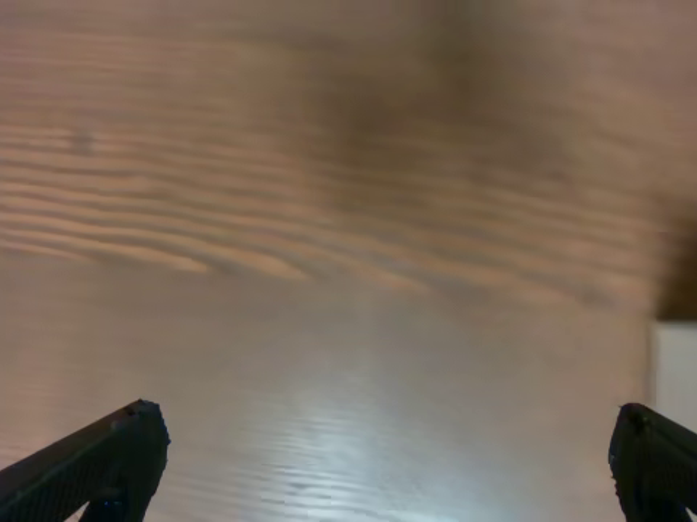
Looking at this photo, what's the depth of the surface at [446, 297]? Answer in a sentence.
From the lens, the surface at [446, 297] is about 0.279 m away.
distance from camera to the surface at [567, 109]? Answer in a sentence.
The surface at [567, 109] appears at a camera distance of 0.277 m.
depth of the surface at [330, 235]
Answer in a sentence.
The photo places the surface at [330, 235] at a depth of 0.286 m.
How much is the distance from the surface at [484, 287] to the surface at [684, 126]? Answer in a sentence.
The distance separating the surface at [484, 287] and the surface at [684, 126] is roughly 0.157 m.
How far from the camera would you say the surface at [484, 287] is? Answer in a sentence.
The estimated depth of the surface at [484, 287] from the camera is 0.277 m.
